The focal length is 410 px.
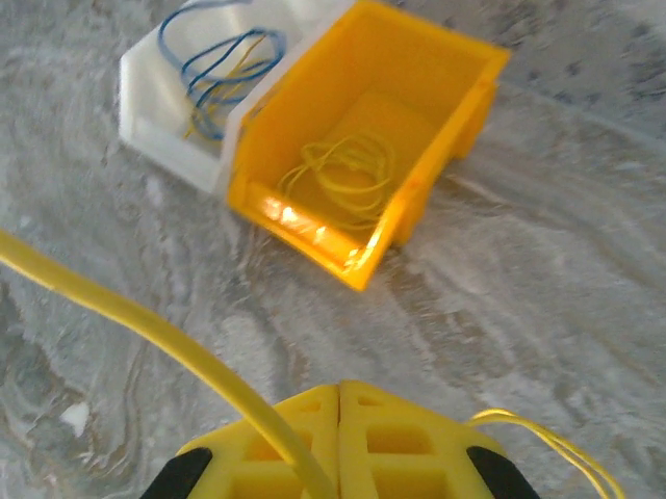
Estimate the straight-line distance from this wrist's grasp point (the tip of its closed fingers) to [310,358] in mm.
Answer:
184

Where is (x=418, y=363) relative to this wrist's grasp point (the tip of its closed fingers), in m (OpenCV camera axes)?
(0.054, 0.039, 0.171)

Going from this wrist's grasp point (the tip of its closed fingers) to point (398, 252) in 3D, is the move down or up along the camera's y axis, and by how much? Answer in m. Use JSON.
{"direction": "up", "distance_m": 0.034}

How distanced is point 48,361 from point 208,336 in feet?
0.390

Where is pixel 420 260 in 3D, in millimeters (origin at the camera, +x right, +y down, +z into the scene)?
(63, 8, 295)

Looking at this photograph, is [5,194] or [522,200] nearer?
[522,200]

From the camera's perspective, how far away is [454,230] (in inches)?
11.90

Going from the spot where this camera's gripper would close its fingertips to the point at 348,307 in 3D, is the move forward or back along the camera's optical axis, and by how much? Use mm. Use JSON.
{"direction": "forward", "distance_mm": 192}

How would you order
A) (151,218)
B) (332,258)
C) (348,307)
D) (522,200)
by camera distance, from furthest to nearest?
(151,218), (522,200), (348,307), (332,258)

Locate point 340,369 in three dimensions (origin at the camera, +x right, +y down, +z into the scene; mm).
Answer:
(4, 79, 268)

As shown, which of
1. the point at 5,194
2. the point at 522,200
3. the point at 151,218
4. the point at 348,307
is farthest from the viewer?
the point at 5,194

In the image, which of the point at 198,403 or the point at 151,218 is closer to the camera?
the point at 198,403

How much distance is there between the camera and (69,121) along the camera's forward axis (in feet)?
1.277

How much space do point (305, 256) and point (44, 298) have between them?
20.5 cm

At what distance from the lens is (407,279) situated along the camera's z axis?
0.290 metres

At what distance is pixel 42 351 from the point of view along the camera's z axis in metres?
0.293

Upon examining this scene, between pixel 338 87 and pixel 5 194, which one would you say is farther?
pixel 5 194

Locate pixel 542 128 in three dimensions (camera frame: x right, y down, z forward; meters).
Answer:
(0.172, -0.101, 0.334)

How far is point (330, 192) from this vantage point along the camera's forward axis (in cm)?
29.2

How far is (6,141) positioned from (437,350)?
1.424ft

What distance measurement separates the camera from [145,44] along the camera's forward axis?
30.4 cm

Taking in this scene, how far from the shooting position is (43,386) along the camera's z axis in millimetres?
282

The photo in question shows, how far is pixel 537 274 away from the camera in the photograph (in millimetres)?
282

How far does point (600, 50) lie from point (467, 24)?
111mm

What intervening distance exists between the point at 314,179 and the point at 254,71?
0.138 metres

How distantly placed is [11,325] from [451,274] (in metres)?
0.329

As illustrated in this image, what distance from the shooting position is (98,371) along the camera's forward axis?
0.928ft
